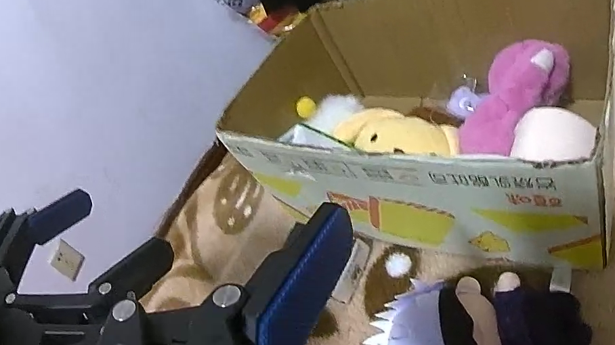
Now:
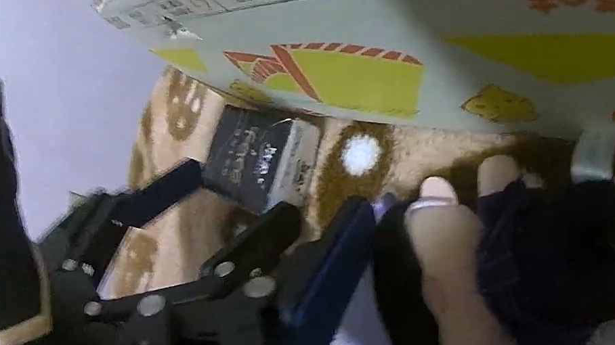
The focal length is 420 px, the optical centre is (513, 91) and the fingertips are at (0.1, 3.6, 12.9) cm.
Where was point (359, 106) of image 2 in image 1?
[404, 235]
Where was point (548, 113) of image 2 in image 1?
[515, 247]
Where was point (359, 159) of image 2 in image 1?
[397, 267]
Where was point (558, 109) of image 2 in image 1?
[520, 246]
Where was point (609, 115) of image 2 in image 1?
[546, 249]
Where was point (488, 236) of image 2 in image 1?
[500, 312]
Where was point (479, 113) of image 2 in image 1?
[478, 246]
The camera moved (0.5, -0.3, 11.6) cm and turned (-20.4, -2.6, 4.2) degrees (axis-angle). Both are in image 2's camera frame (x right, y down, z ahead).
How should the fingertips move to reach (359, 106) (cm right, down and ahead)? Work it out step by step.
Match in image 1: (404, 235)
Lens distortion: small
With the camera's turn undone = (404, 235) rotated by (20.4, 2.6, -4.2) degrees = (435, 86)
Shift in x = 435 - 359 = 76 px
Pixels from centre = 435 - 513 = -78 px
Depth = (focal length * move right - pixels from centre * move ahead) / shift = (420 * 0.5 - (-78) * 11.6) / 76 = (210 - (-904.8)) / 76 = 1114.8 / 76 = 14.7 cm
Right of the camera: about -5.6 cm
Down from the camera: about 0.6 cm
Offset = (right, down, depth) - fingertips = (-5.6, 0.6, 14.7) - (0.1, 3.6, 12.9) = (-5.7, -3.0, 1.8) cm
Between the fingers? no
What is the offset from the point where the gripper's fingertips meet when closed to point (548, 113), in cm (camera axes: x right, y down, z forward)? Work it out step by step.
Match in image 1: (515, 247)
Lens distortion: too large to triangulate
Estimated depth: about 12.1 cm
Right of the camera = (x - centre x) * depth / focal length = (548 - 513) * 12.1 / 420 = 1.0 cm
Down from the camera = (y - centre y) * depth / focal length = (113 - 91) * 12.1 / 420 = 0.6 cm
Offset = (right, down, depth) - fingertips = (1.0, 0.6, 12.1) - (0.1, 3.6, 12.9) = (0.9, -3.0, -0.8) cm
Between the fingers? no
